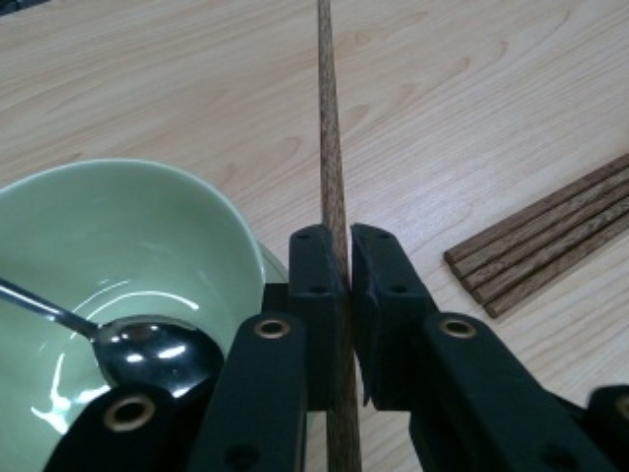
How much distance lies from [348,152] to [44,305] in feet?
0.555

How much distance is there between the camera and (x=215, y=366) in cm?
16.1

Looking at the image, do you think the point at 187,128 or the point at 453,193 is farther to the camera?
the point at 187,128

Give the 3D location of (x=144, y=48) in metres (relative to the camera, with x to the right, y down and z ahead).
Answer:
(-0.121, -0.134, 0.297)

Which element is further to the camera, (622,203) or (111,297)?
(622,203)

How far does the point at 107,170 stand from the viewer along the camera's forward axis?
152 mm

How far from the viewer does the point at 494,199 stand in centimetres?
22.9

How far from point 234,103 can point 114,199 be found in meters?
0.132

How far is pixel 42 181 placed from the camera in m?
0.149

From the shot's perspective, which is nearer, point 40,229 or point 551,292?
point 40,229

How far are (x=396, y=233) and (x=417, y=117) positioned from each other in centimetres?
8.5

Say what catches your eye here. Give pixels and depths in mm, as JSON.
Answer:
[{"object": "metal spoon", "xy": [146, 349], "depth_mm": 150}, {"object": "bench", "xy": [124, 89], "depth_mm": 274}, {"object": "bowl", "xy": [57, 256], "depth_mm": 163}]

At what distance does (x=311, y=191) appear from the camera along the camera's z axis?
23.2cm

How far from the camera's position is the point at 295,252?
0.310 feet

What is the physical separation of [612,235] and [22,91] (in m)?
0.358

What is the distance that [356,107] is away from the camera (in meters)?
0.265

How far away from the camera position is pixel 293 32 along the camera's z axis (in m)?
0.305

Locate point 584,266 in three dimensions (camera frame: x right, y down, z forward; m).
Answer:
(0.129, 0.015, 0.209)
